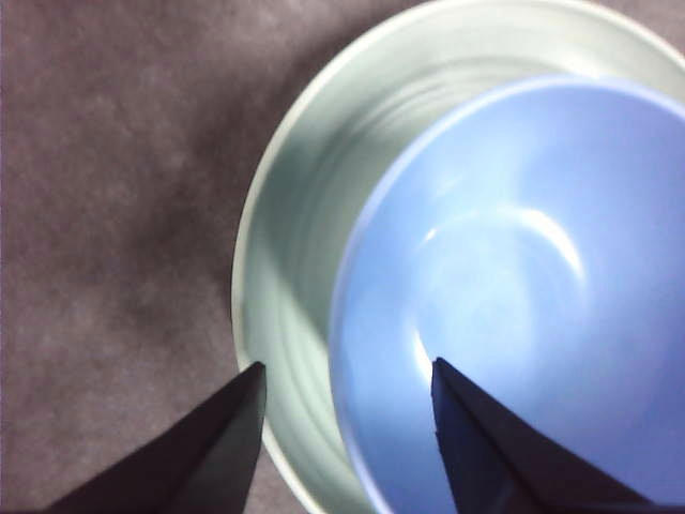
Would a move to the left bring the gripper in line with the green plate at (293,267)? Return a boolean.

true

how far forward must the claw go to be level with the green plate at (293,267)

4.2 centimeters

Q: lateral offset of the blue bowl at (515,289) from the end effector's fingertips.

6.0 centimeters to the right

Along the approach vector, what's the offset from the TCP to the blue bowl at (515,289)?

6.1 centimeters

